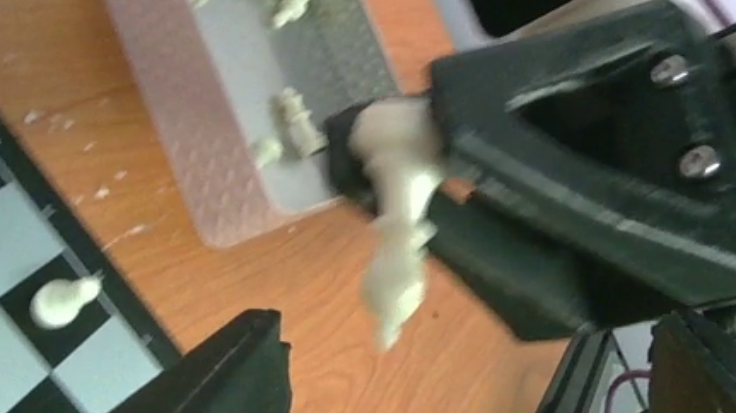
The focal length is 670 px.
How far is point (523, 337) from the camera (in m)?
0.160
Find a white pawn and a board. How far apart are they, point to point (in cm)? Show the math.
White pawn: at (58, 301), depth ≈ 23.5 cm
Board: at (9, 386), depth ≈ 21.7 cm
Difference across the image ≈ 2.4 cm
Depth difference = 23.5 - 21.7 = 1.8 cm
Total distance = √(difference across the image² + depth difference²) = √(2.4² + 1.8²) = 3.0 cm
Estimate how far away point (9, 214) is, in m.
0.240
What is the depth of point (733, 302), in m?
0.137
